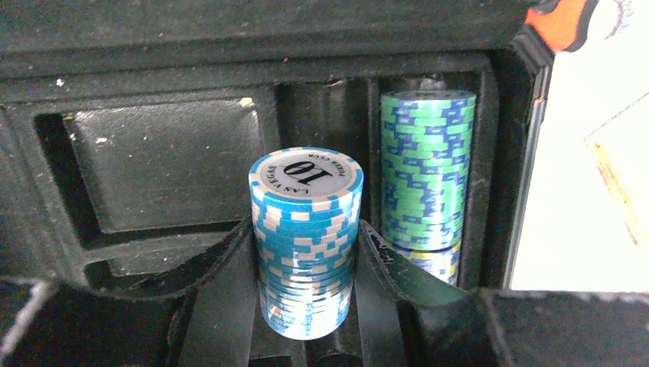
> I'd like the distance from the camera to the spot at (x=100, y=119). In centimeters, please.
Estimated at 15.6 cm.
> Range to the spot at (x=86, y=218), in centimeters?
About 16.5 cm from the camera.
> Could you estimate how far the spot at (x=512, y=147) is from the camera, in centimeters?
The spot at (x=512, y=147) sits about 13.8 cm away.
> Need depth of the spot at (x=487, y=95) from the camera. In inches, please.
Looks like 5.4 in.
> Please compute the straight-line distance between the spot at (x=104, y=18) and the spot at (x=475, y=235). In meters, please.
It's about 0.170 m.
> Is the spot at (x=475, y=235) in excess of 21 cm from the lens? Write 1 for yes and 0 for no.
0
